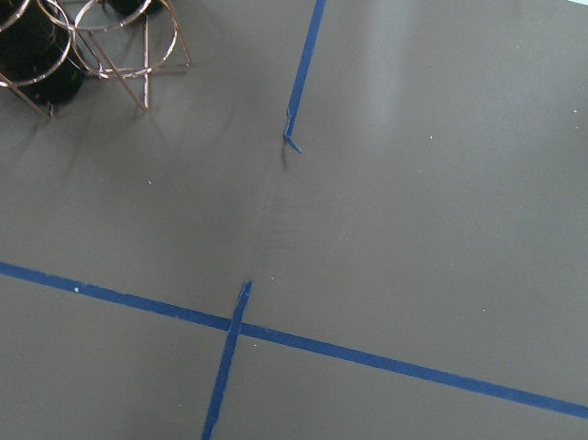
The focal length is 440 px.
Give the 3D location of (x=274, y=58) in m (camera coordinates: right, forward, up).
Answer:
(-0.019, 0.430, 0.157)

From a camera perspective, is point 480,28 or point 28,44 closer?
point 28,44

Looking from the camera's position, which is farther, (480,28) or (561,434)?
(480,28)

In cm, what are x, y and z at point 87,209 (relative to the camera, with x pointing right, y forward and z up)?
(-18.2, 39.0, 0.9)

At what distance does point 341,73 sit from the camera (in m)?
0.43

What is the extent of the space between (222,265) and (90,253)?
113 mm

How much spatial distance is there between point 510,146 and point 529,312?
0.501 ft

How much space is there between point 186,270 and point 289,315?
0.10 metres

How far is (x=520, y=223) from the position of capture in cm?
39.6

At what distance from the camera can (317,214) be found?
39.4cm

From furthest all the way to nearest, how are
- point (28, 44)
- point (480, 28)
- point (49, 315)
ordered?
point (480, 28)
point (49, 315)
point (28, 44)

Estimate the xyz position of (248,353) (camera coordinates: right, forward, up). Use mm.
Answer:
(-37, 364, -110)

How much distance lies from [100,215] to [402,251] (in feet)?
0.88

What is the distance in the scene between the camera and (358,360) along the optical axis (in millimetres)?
365

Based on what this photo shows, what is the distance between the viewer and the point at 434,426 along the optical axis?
0.35 m

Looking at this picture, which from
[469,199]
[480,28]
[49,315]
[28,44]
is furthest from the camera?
[480,28]

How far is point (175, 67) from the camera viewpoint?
1.395 feet

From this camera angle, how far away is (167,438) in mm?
347

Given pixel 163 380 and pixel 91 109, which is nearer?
pixel 163 380

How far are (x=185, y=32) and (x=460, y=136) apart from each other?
28.3cm

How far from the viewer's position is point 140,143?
0.41 meters

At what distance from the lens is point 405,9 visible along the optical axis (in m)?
0.45

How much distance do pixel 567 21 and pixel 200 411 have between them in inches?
20.14
